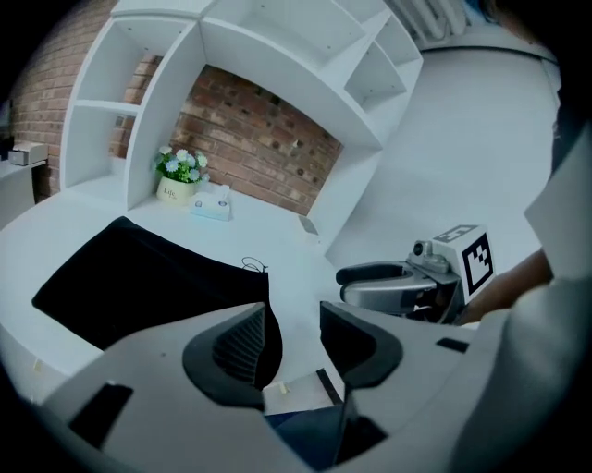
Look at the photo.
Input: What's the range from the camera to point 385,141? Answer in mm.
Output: 419 millimetres.
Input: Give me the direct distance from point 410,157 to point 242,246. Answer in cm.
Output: 99.9 centimetres.
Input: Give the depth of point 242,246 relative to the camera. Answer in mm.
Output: 408 millimetres.
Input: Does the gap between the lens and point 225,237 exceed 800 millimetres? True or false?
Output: False.
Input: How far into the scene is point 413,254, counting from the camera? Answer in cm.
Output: 16.1 centimetres.
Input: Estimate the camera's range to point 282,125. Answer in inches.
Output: 20.9 inches.
